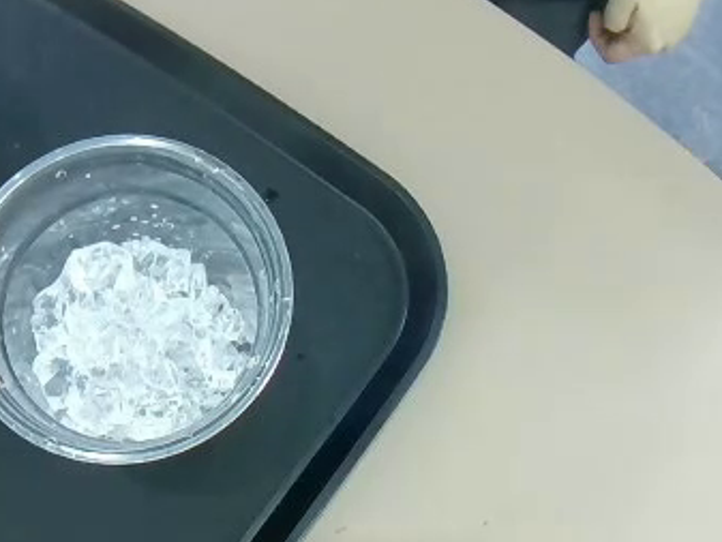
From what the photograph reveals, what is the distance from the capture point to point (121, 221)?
0.985 ft

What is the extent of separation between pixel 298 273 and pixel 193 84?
101 mm

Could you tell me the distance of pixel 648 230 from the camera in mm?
338

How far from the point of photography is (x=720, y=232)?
342mm

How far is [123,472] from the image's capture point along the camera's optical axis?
0.281m

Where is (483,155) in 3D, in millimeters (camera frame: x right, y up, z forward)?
(54, 51, 341)

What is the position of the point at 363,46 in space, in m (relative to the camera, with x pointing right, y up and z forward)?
(0.003, 0.104, 0.353)

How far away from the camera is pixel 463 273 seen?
1.057 feet

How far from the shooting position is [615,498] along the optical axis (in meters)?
0.298

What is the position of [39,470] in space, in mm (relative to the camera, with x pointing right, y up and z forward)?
(-124, -76, 278)

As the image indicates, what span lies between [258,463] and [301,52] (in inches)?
7.26

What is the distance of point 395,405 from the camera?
30.0cm

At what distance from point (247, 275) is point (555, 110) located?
0.163 m

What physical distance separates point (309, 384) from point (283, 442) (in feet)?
0.081

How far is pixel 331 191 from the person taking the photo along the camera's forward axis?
0.325 metres

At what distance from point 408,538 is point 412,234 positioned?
0.400 feet

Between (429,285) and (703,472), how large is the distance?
0.468ft

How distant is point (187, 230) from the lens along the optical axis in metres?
0.302
